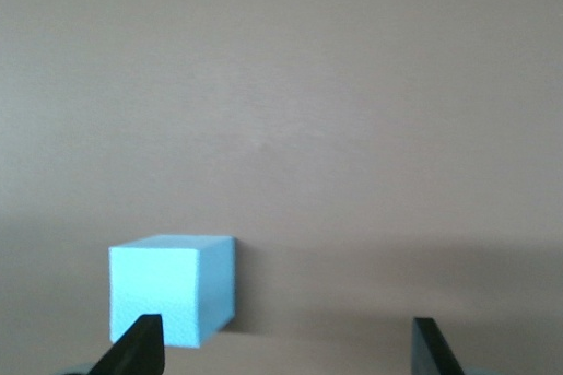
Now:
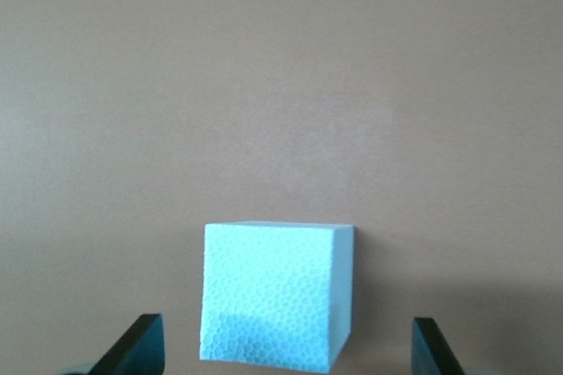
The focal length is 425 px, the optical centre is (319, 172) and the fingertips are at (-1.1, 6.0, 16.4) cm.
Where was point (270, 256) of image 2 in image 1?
[157, 269]
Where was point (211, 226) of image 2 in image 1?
[115, 249]
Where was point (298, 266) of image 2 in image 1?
[176, 276]
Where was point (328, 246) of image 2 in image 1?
[196, 262]
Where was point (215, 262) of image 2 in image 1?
[120, 275]
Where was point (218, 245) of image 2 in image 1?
[120, 262]
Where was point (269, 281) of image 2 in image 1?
[157, 287]
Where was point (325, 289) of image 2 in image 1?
[195, 291]
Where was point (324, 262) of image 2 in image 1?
[193, 273]
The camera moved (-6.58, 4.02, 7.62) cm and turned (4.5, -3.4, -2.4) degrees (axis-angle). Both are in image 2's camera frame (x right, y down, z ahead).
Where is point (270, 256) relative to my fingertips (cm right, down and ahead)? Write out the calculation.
Match in image 1: (157, 269)
Lens distortion: small
With the camera's turn undone = (157, 269) rotated by (-4.5, 3.4, 2.4) degrees = (178, 296)
Shift in x = 178 − 270 = -92 px
Pixels from centre = 178 − 319 = -141 px
Depth = (focal length × move right − pixels from centre × move ahead) / shift = (425 × (-6.58) − (-141) × 7.62) / (-92) = (-2796.5 − (-1074.42)) / (-92) = -1722.08 / (-92) = 18.7 cm
Right of the camera = (x − centre x) × depth / focal length = (270 − 319) × 18.7 / 425 = -2.2 cm
Down from the camera = (y − centre y) × depth / focal length = (256 − 172) × 18.7 / 425 = 3.7 cm
From the fingertips = (right, down, depth) − fingertips = (-2.2, 3.7, 18.7) − (-1.1, 6.0, 16.4) = (-1.1, -2.3, 2.3) cm
Between the fingers? no
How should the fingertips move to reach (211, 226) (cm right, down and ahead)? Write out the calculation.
Match in image 1: (115, 249)
Lens distortion: small
With the camera's turn undone = (115, 249) rotated by (-4.5, 3.4, 2.4) degrees = (138, 273)
Shift in x = 138 − 211 = -73 px
Pixels from centre = 138 − 319 = -181 px
Depth = (focal length × move right − pixels from centre × move ahead) / shift = (425 × (-6.58) − (-181) × 7.62) / (-73) = (-2796.5 − (-1379.22)) / (-73) = -1417.28 / (-73) = 19.4 cm
Right of the camera = (x − centre x) × depth / focal length = (211 − 319) × 19.4 / 425 = -4.9 cm
Down from the camera = (y − centre y) × depth / focal length = (226 − 172) × 19.4 / 425 = 2.5 cm
From the fingertips = (right, down, depth) − fingertips = (-4.9, 2.5, 19.4) − (-1.1, 6.0, 16.4) = (-3.8, -3.5, 3.0) cm
Between the fingers? no
